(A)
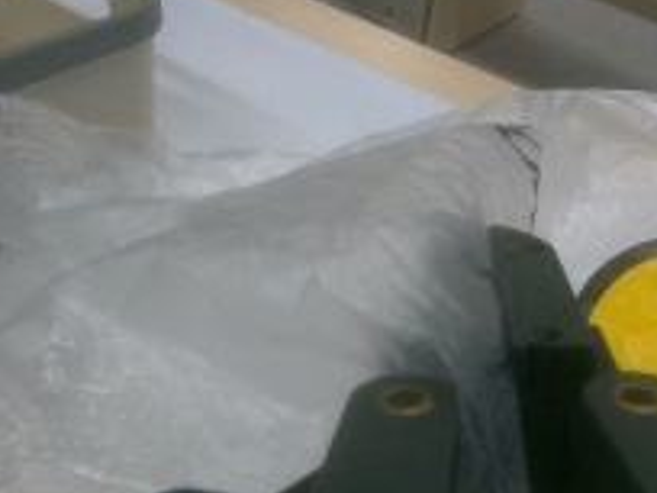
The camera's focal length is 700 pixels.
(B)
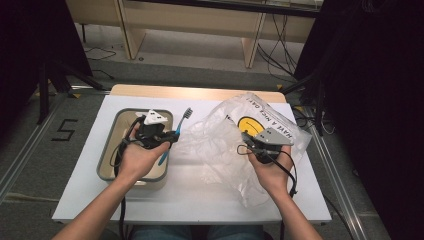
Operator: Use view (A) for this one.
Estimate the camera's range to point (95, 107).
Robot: about 32.5 cm
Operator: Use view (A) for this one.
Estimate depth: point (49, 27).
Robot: about 40.3 cm
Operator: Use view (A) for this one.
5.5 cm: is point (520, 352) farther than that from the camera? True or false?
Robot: true
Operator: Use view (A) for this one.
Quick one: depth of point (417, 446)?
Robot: about 6.4 cm
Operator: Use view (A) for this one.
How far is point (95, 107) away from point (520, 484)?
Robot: about 29.1 cm
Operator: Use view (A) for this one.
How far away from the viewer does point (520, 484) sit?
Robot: about 7.6 cm
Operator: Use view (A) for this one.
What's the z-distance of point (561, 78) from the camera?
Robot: about 189.8 cm
